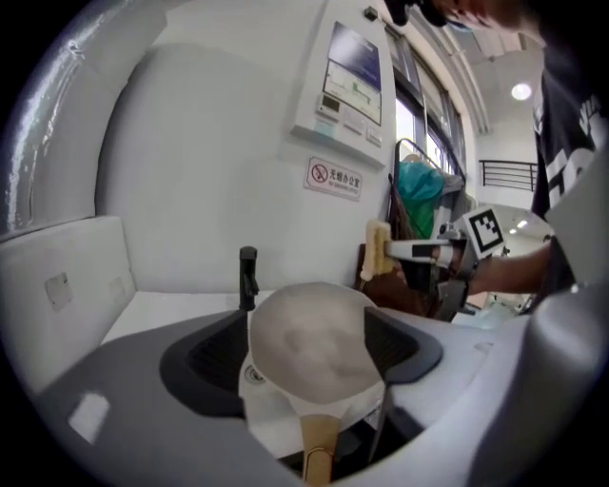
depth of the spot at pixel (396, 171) Roughly 55.8 cm.
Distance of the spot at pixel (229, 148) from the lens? Roughly 33.8 cm.
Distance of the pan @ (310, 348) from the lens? Roughly 30.0 cm.
